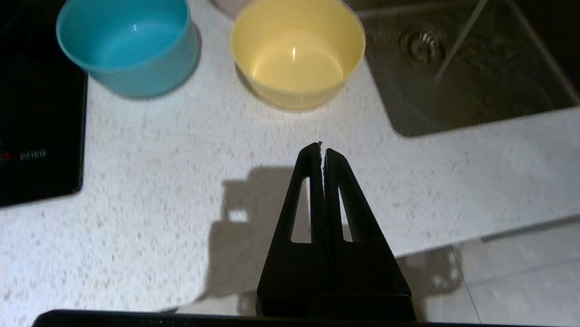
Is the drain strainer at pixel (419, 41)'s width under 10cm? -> Yes.
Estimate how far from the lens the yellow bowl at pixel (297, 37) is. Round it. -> 33cm.
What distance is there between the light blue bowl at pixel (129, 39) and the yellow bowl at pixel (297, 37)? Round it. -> 18cm.
